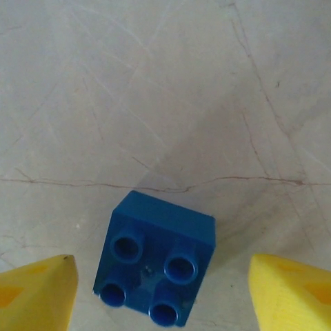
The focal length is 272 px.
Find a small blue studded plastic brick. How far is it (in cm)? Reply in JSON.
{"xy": [156, 258], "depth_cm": 8.2}
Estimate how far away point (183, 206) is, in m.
0.095
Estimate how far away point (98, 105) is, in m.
0.093
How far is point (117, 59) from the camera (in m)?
0.088
